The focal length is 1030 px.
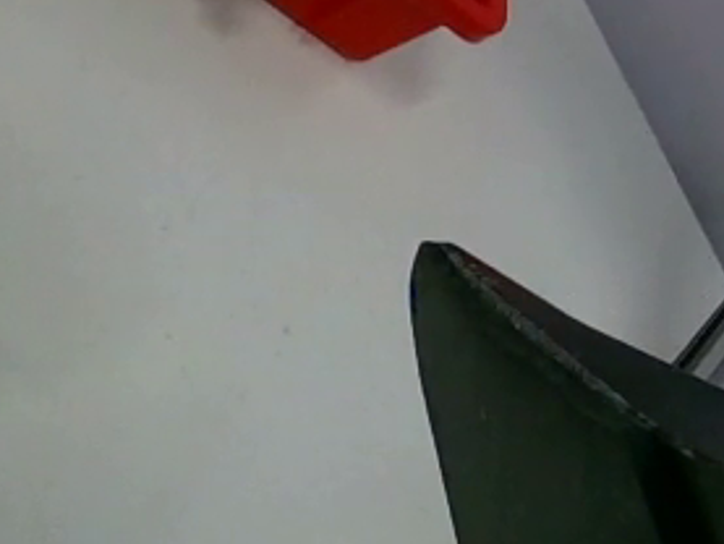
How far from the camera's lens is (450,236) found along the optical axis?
523 millimetres

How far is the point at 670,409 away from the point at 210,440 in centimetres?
30.0

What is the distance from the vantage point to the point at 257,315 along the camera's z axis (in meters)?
0.412

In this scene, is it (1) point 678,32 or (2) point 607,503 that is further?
(1) point 678,32

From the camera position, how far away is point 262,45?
0.459m

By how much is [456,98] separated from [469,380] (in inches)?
17.79

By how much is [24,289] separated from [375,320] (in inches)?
6.85

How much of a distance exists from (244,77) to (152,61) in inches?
1.98

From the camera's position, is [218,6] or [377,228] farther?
[377,228]

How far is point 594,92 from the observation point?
27.02 inches

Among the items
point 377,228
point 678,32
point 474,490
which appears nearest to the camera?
point 474,490

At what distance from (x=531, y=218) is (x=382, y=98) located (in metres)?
0.120

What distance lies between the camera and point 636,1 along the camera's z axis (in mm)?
747

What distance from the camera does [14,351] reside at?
1.072 feet

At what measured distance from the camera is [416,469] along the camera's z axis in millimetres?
457

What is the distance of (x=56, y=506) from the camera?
1.065ft

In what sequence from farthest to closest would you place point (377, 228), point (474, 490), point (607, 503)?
point (377, 228) → point (474, 490) → point (607, 503)

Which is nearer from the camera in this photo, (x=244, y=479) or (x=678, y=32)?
(x=244, y=479)

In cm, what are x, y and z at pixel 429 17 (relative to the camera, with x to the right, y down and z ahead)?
(3.0, -11.5, 46.4)

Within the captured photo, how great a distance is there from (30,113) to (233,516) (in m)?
0.162

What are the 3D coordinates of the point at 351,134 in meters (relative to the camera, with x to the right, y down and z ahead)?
(-0.006, -0.065, 0.489)

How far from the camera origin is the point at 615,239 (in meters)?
0.646

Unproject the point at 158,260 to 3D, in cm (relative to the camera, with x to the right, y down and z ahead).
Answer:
(-7.7, -0.4, 38.1)
